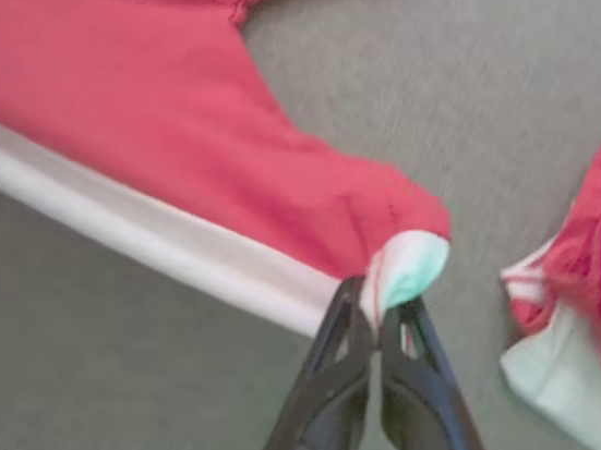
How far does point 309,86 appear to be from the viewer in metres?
0.24

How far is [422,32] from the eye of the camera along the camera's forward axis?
0.848ft

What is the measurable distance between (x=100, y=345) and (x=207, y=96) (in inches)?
3.96

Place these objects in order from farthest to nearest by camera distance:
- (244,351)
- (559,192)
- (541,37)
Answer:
(541,37) → (559,192) → (244,351)

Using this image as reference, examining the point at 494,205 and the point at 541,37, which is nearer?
the point at 494,205

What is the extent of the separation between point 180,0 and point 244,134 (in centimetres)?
7.8

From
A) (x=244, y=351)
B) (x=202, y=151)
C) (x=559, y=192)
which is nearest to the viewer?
(x=202, y=151)

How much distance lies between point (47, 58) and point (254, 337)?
125 millimetres

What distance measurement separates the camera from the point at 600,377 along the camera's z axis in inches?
7.61

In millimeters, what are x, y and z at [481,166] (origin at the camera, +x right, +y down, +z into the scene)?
(81, -26, 234)

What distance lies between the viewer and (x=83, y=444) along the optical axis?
0.646 ft

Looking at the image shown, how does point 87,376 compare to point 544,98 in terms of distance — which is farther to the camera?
point 544,98

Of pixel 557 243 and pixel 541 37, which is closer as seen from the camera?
pixel 557 243

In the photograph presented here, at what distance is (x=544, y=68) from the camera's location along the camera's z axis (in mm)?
258

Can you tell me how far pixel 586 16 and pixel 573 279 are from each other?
17.3cm

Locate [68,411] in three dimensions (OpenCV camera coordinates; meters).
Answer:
(-0.083, 0.067, 0.200)

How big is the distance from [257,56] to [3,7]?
96 millimetres

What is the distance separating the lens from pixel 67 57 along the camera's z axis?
0.21 meters

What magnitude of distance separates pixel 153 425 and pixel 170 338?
31mm

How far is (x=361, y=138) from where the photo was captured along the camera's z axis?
23.4 centimetres

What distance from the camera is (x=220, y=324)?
207 mm

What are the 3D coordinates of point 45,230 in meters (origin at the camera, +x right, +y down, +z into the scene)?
(-0.096, 0.002, 0.218)

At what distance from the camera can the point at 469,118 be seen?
242mm
